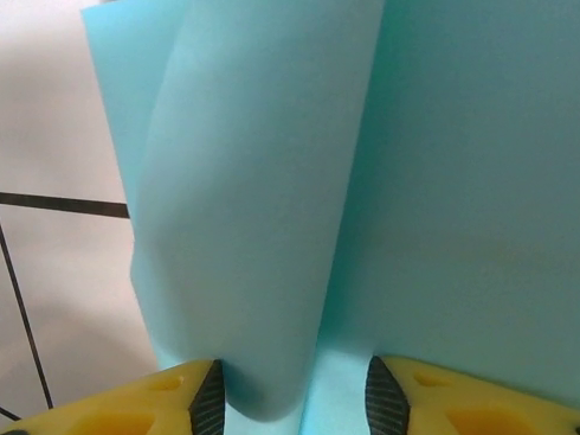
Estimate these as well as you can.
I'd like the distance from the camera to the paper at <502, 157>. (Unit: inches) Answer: Its depth is about 2.7 in.
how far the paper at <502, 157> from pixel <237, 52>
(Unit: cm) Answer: ~4.6 cm
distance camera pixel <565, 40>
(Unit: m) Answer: 0.061 m or so.
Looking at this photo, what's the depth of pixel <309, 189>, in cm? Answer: Looks like 8.2 cm.
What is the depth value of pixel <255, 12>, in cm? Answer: Approximately 7.6 cm.
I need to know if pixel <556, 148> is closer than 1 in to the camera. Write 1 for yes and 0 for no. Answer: 0
